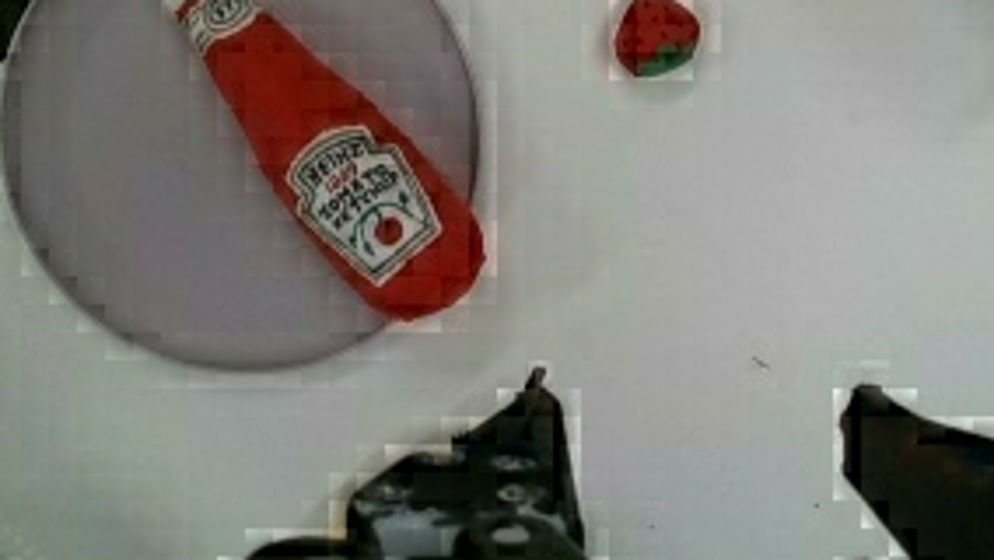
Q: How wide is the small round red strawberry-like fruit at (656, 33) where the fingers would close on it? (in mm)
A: Looks like 38 mm.
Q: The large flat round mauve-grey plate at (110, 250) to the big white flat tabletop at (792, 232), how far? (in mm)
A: Looks like 346 mm.
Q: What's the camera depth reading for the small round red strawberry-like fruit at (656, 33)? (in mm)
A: It's about 552 mm away.
